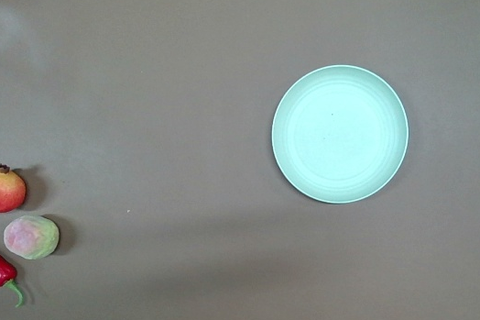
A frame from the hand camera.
The green plate near 339,133: which way does the pale pink-green fuzzy fruit near 30,237 have to move to get there, right or left? Right.
When the red-orange fruit near 5,190 is moved to the green plate near 339,133, does it go right or left in the photo? Right.
The green plate near 339,133 is the target. Which way does the red chili have to move in the image to reach it, right or left? Right.
To reach the green plate near 339,133 in this image, which way should the pale pink-green fuzzy fruit near 30,237 go vertically? Up.
Is the red chili located up or down from the green plate near 339,133, as seen in the picture? Down.
Would the gripper, opening to 100 millimeters, be wide enough for the green plate near 339,133? No.
If the robot picked up the red chili and carried it over to the red-orange fruit near 5,190, would it move up or down in the image? Up.
